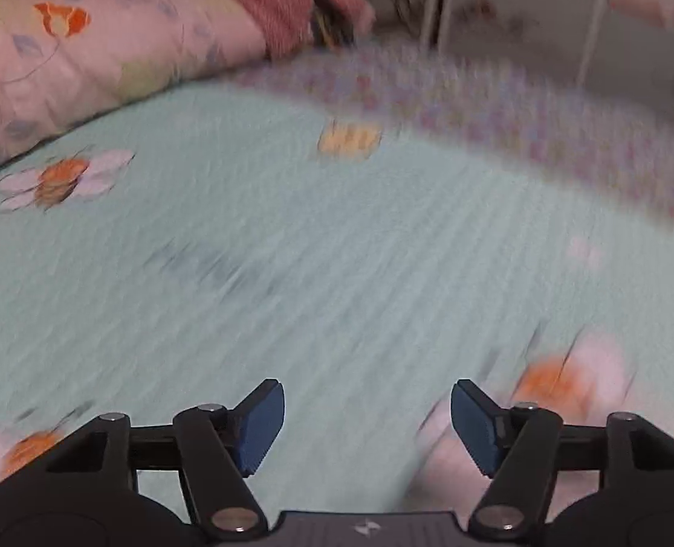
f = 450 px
Depth of the point at x=11, y=163 from the viewer? Use a full sentence.
=> In this image, the depth of the point at x=11, y=163 is roughly 52.7 cm.
how much further is the point at x=349, y=151 than the point at x=63, y=401 from the cam
Use a full sentence.
=> Seen from the camera, the point at x=349, y=151 lies further off than the point at x=63, y=401 by about 31.3 cm.
Depth of the point at x=616, y=380 from the viewer? Use a full sentence.
=> The point at x=616, y=380 lies at roughly 27.1 cm from the camera.
Distance of the point at x=415, y=410 from the lens? Use a full sentence.
=> The point at x=415, y=410 sits 25.5 cm from the camera.
Depth of the point at x=187, y=271 from the viewer? Use a full sentence.
=> By my estimate, the point at x=187, y=271 is 35.1 cm from the camera.
How far is the point at x=394, y=238 from where the picture was taken? Use a full sentence.
=> Along the camera's viewing axis, the point at x=394, y=238 is 40.2 cm out.
